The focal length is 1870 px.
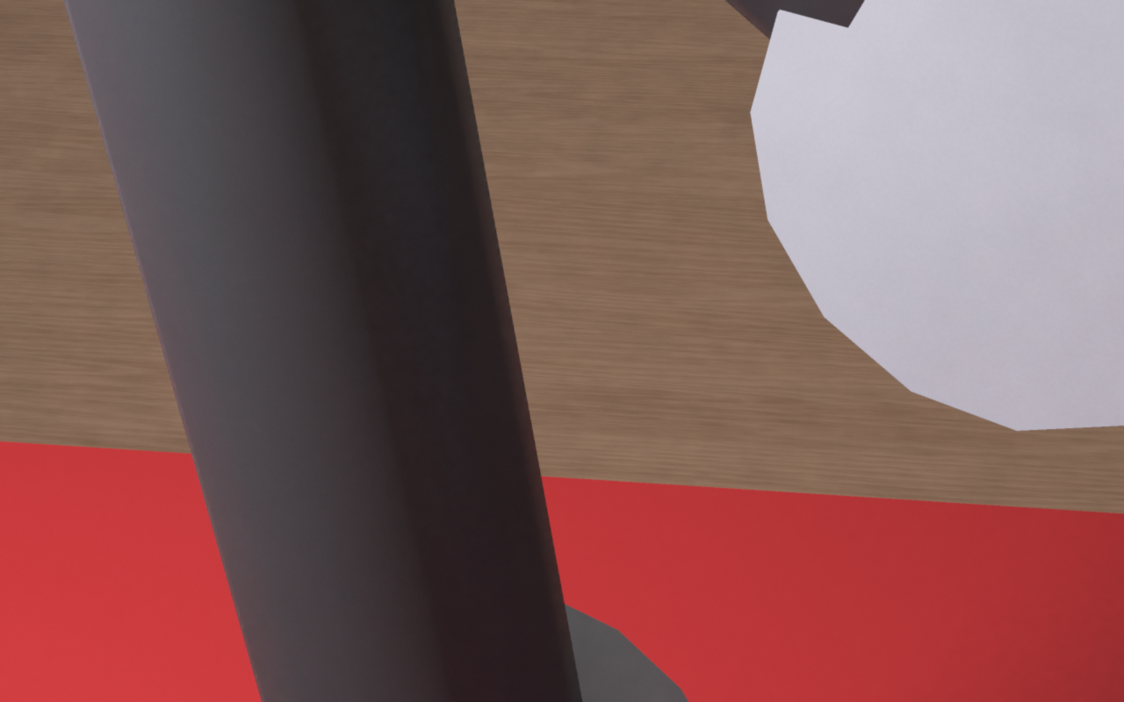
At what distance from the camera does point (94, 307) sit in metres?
2.374

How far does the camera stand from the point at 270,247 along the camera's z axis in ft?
1.303

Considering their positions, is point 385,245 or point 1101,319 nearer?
point 1101,319

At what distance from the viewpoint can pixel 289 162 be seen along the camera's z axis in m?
0.389

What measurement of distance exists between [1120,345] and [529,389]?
1862 mm

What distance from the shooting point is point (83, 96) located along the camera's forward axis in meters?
2.881

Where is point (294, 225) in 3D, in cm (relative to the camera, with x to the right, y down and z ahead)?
(-5.7, -2.7, 39.5)

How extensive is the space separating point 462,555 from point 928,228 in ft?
0.458

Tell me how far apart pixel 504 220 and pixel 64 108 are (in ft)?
2.515

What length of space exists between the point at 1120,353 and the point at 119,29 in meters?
0.210

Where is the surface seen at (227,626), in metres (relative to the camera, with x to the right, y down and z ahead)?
(-0.149, 0.123, 0.835)

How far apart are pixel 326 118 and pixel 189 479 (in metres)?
0.566

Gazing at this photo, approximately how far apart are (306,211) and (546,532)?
0.406 feet

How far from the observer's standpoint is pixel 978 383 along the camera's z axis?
38.4 centimetres

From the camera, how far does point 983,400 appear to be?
15.16 inches

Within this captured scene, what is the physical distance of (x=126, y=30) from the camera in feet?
1.248

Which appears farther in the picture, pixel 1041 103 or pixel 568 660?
pixel 568 660

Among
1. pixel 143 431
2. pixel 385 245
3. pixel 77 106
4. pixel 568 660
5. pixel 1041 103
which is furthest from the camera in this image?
pixel 77 106

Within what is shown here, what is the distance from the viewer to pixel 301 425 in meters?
0.417

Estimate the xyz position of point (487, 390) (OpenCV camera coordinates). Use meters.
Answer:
(-0.017, 0.009, 0.437)

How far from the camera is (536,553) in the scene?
465 mm

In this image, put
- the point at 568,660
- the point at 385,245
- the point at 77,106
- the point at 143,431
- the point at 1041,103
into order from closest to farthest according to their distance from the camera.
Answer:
the point at 1041,103 < the point at 385,245 < the point at 568,660 < the point at 143,431 < the point at 77,106
